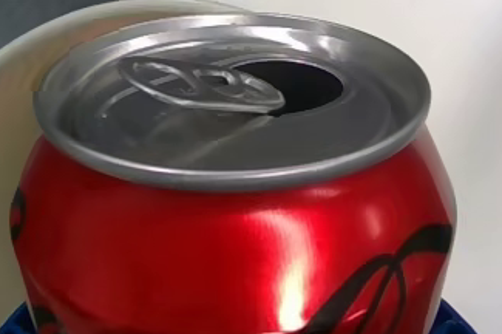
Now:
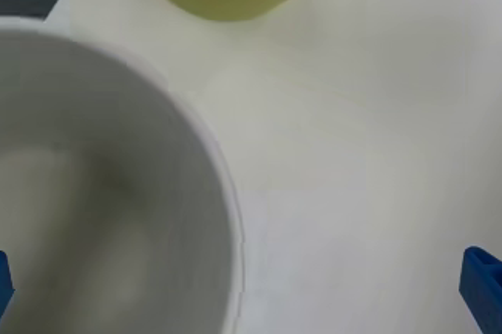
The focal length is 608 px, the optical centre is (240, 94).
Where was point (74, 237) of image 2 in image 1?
out of view
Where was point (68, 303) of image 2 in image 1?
out of view
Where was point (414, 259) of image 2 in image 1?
out of view
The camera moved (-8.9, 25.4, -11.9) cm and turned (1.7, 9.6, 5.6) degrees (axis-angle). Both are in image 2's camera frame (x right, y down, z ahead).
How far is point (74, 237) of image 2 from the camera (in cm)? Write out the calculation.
Match in image 1: out of view, so can't triangulate
Depth by eye ≈ 47.0 cm
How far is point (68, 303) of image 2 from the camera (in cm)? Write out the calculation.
Match in image 1: out of view, so can't triangulate
Depth by eye ≈ 45.0 cm
